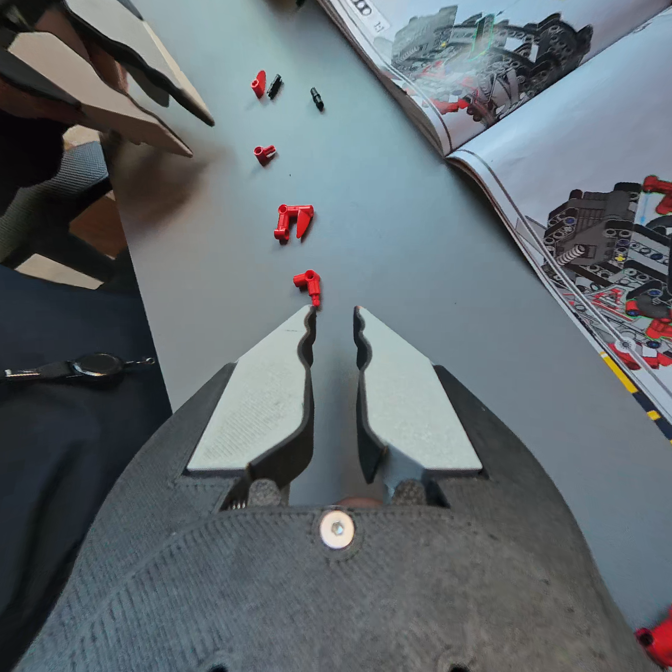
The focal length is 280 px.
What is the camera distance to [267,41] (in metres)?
0.234

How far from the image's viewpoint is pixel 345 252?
0.591ft

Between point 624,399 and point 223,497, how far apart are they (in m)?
0.167

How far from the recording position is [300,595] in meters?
0.042

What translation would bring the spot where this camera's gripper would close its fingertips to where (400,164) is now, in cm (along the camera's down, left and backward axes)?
(-9.5, -4.1, -2.6)

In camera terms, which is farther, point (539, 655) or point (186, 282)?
point (186, 282)

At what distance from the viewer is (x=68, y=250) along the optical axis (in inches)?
15.88

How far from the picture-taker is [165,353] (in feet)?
0.688

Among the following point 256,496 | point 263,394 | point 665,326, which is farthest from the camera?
point 665,326

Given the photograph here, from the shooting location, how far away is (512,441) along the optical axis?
0.070 m

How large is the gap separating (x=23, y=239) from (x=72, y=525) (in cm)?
35.1

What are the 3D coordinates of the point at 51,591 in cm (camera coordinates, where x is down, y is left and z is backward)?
(16.3, 18.2, -18.0)

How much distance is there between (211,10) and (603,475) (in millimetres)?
454

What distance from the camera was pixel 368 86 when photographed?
19.7 cm

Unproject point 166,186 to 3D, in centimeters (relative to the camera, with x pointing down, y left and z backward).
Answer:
(-12.8, 14.5, -24.1)

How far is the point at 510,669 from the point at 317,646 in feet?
0.082

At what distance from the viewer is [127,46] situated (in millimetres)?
185

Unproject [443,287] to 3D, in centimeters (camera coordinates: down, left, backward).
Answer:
(-2.7, -6.1, -15.8)

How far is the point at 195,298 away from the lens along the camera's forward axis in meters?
0.211

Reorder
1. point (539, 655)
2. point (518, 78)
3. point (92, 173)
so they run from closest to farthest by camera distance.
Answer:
point (539, 655) → point (518, 78) → point (92, 173)

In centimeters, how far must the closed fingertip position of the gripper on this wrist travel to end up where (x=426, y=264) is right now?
6.0

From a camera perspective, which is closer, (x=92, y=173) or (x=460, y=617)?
(x=460, y=617)

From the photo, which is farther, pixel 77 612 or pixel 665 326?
pixel 665 326

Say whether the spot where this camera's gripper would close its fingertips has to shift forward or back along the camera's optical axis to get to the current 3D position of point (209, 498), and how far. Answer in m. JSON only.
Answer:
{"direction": "back", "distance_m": 0.095}

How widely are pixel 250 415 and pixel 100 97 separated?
9.57 inches

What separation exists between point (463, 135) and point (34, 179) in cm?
39.9

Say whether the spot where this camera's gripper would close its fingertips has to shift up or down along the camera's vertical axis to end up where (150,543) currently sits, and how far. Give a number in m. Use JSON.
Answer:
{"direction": "down", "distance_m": 0.052}
